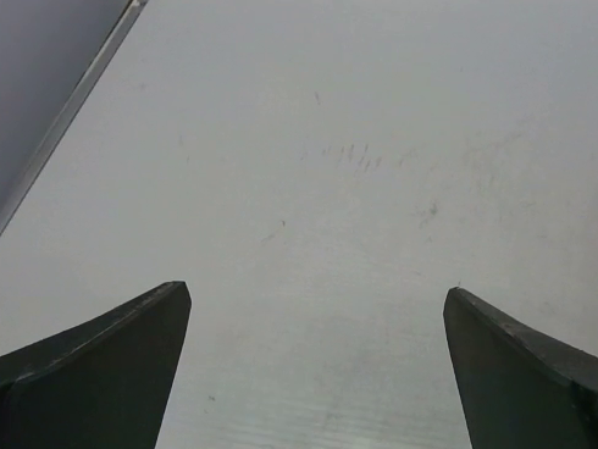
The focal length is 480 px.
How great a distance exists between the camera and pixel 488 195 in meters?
0.303

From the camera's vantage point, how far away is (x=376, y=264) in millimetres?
288

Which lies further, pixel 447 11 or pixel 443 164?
pixel 447 11

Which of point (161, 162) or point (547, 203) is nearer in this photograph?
point (547, 203)

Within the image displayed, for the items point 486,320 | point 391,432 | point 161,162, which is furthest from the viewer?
point 161,162

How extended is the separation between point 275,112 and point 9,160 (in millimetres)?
231

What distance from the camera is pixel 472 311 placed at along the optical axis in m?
0.119

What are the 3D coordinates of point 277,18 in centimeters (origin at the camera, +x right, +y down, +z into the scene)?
(-1.9, -18.5, 44.0)

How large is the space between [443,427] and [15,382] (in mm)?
208

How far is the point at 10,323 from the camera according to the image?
30.3cm

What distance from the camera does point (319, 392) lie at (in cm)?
25.0

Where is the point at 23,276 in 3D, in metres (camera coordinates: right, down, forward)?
(-0.179, 0.034, 0.322)

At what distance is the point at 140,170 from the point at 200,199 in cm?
5.8

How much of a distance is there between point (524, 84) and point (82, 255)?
0.337m

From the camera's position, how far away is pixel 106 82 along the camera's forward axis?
42.6 cm

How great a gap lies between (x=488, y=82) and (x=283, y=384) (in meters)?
0.268

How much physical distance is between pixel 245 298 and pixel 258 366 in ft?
0.142

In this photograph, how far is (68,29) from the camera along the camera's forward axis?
0.474m

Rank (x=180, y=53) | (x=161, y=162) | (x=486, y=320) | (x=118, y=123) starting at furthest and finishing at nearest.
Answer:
(x=180, y=53), (x=118, y=123), (x=161, y=162), (x=486, y=320)

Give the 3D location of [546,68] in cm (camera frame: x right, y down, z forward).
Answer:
(18.9, -11.9, 35.8)

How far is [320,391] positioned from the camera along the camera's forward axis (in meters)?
0.250

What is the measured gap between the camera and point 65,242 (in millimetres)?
333

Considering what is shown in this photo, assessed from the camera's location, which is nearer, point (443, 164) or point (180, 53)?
point (443, 164)
